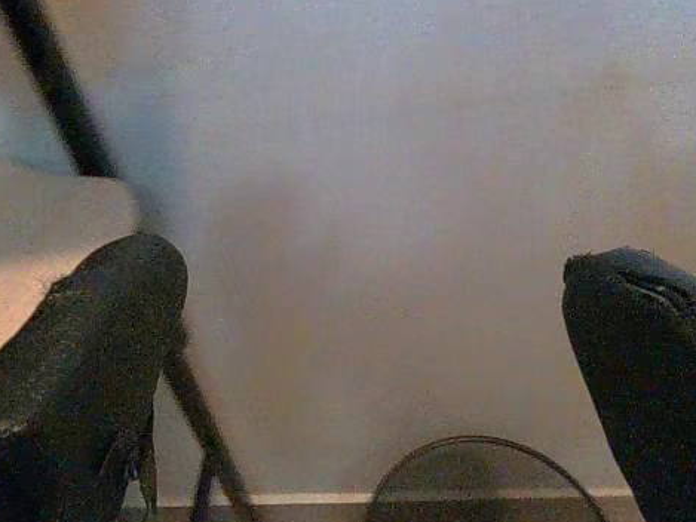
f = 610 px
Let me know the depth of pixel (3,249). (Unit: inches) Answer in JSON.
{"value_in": 15}
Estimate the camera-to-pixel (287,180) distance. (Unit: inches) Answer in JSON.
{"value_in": 19}
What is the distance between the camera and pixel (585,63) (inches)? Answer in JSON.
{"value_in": 16}
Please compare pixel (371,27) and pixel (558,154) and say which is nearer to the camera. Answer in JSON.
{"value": "pixel (371,27)"}
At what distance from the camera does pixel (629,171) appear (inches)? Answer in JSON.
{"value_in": 19}
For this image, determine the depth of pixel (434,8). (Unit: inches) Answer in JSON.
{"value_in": 15}
